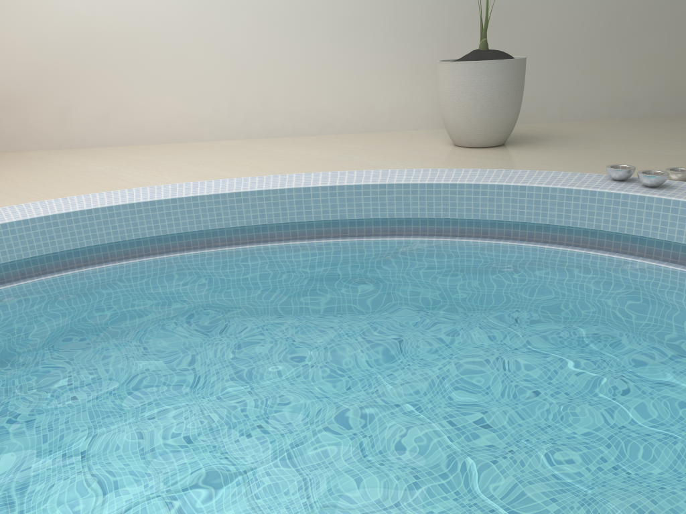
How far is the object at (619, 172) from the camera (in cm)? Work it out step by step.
Endpoints: (606, 169), (635, 169)
Physical span ≈ 14.9 cm
Apparent span = 635 - 606 = 29 px
Focal length ≈ 590 px
Depth = focal length · physical span / apparent span = 590 · 14.9 / 29 = 303.1 cm
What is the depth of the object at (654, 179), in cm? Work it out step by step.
Endpoints: (638, 177), (668, 177)
Physical span ≈ 14.8 cm
Apparent span = 668 - 638 = 30 px
Depth = focal length · physical span / apparent span = 590 · 14.8 / 30 = 291.1 cm
